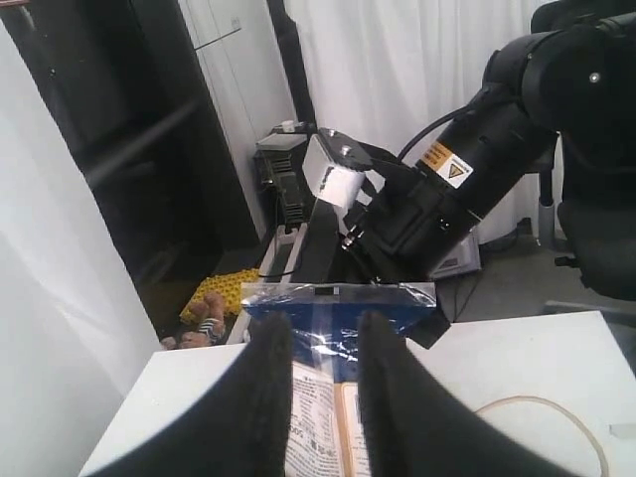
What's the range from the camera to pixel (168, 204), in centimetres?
287.5 cm.
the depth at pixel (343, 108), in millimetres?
2287 mm.
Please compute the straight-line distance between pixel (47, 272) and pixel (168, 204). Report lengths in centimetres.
220.7 cm.
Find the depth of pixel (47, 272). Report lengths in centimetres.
72.6 cm.
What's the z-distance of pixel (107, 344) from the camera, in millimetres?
824 mm.
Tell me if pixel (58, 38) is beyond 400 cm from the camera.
Nope.
